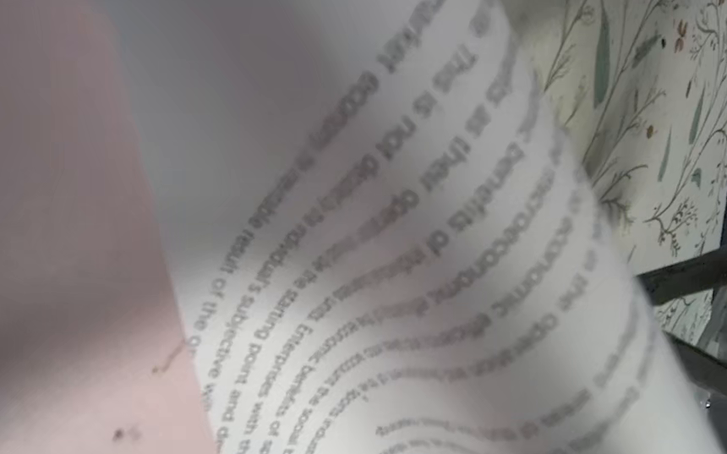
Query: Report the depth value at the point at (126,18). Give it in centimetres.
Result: 8.3
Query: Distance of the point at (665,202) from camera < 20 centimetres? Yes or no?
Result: no
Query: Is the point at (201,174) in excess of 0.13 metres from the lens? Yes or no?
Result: no
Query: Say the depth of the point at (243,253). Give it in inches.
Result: 4.1
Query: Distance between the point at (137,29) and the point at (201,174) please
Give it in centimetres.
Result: 2.2
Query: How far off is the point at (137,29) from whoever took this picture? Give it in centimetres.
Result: 8.4
